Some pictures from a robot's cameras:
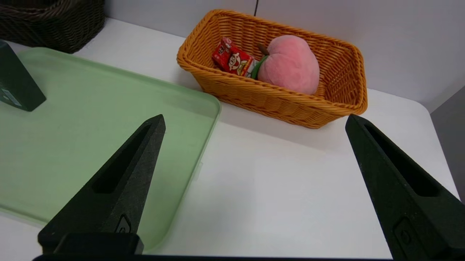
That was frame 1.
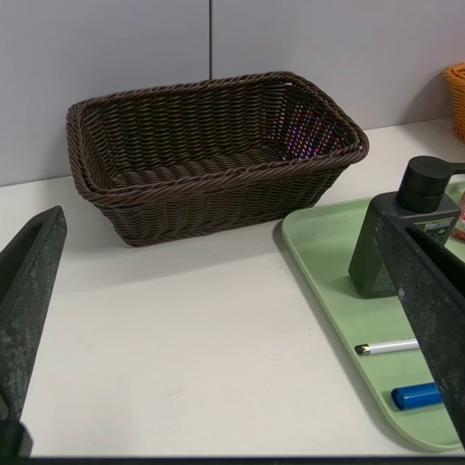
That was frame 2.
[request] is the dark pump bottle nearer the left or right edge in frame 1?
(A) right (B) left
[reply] B
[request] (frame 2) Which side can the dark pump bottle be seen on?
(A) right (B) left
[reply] A
